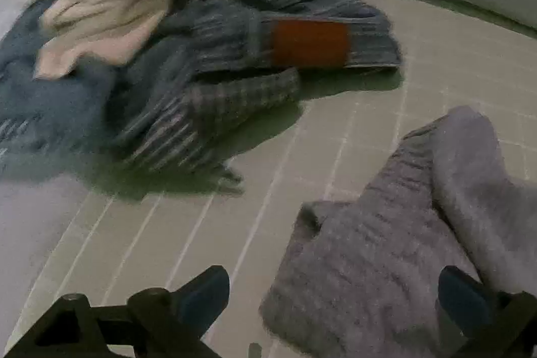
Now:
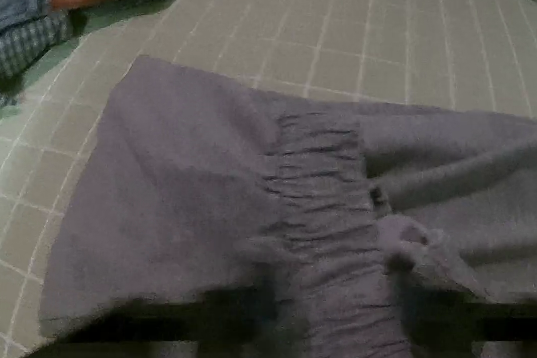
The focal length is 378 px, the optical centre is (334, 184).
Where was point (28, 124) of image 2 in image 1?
[268, 207]
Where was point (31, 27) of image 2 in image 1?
[262, 81]
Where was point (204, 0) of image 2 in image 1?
[435, 85]
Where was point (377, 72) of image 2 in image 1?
out of view
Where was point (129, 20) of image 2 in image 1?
[360, 93]
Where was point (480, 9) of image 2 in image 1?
out of view
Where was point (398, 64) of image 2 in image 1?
out of view
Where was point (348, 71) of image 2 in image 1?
out of view
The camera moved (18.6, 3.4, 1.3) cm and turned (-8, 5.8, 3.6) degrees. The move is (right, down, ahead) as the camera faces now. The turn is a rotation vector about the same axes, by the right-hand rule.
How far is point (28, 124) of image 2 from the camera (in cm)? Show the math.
Match in image 1: (268, 207)
Lens distortion: too large to triangulate
Depth ≈ 23.6 cm
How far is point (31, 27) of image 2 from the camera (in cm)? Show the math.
Match in image 1: (262, 81)
Lens distortion: too large to triangulate
Depth ≈ 23.5 cm
